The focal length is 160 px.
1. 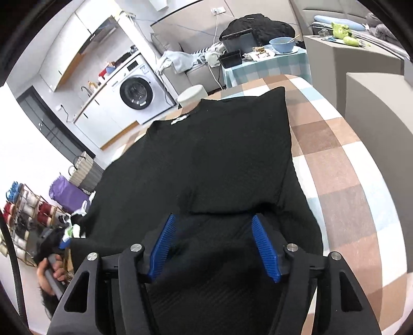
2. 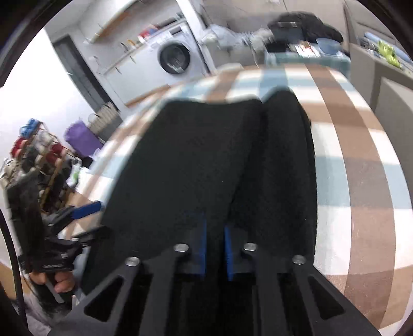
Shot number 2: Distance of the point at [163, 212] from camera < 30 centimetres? yes
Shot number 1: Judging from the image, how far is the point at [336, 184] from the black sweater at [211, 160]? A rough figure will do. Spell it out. twenty centimetres
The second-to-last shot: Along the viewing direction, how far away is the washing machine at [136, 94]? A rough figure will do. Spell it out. one hundred eighty-eight centimetres
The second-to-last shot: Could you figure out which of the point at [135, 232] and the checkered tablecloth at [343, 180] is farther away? the point at [135, 232]
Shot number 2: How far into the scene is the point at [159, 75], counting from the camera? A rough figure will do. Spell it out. two hundred six centimetres
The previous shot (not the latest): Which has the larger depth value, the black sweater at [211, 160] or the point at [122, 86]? the point at [122, 86]
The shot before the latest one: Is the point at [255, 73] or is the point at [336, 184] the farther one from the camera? the point at [255, 73]
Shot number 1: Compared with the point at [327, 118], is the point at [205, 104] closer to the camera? no
